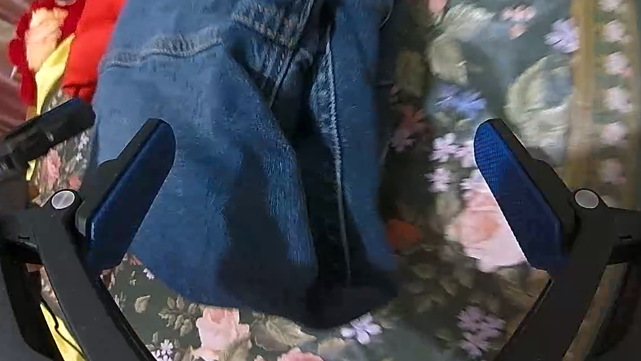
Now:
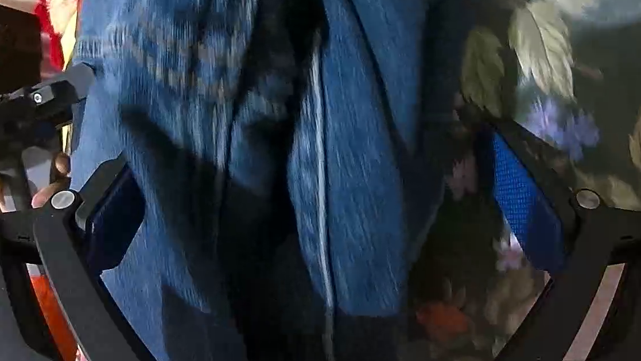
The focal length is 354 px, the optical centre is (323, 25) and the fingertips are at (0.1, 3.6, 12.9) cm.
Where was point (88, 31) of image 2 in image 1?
[121, 45]
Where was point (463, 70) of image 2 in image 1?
[399, 73]
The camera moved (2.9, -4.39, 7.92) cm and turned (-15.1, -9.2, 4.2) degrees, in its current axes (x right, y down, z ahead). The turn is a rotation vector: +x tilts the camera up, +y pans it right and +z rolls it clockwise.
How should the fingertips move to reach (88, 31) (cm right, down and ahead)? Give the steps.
Same point in image 1: (121, 45)
Lens distortion: too large to triangulate
Depth by eye ≈ 17.4 cm
Right of the camera ≈ -13.7 cm
Down from the camera ≈ 0.4 cm
Offset = (right, down, depth) − fingertips = (-13.7, 0.4, 17.4) − (0.1, 3.6, 12.9) = (-13.8, -3.2, 4.5) cm
Between the fingers? no
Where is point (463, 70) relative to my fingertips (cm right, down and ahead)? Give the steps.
Same point in image 1: (399, 73)
Lens distortion: small
Without the rotation = (399, 73) rotated by (15.1, 9.2, -4.2) degrees = (462, -29)
Parallax in y = -29 − 70 = -99 px
Pixels from centre = -29 − 25 = -54 px
Depth = (focal length × move down − pixels from centre × move ahead) / parallax = (354 × (-4.39) − (-54) × 7.92) / (-99) = (-1554.06 − (-427.68)) / (-99) = -1126.38 / (-99) = 11.4 cm
Right of the camera ≈ 4.8 cm
Down from the camera ≈ 1.6 cm
Offset = (right, down, depth) − fingertips = (4.8, 1.6, 11.4) − (0.1, 3.6, 12.9) = (4.7, -2.0, -1.5) cm
Between the fingers? no
